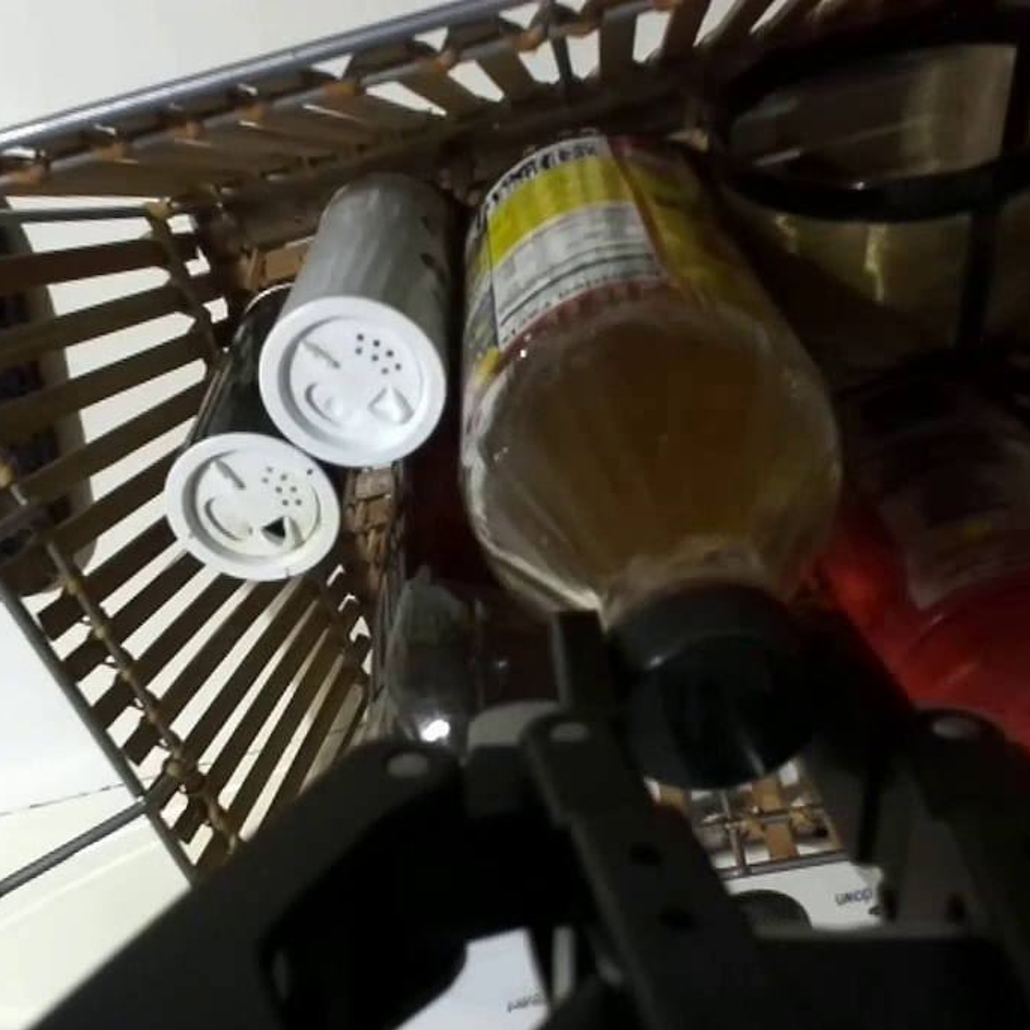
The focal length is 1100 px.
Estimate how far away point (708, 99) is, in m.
0.28
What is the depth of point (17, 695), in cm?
42.6
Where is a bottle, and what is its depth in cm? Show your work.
Position in the image: (650, 453)
Endpoints: (462, 461), (838, 461)
Apparent size = 838 - 462 = 376 px
True size: about 6.7 cm
Distance = focal length * true size / apparent size = 1100 * 6.7 / 376 = 19.6 cm
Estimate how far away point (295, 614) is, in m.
0.37
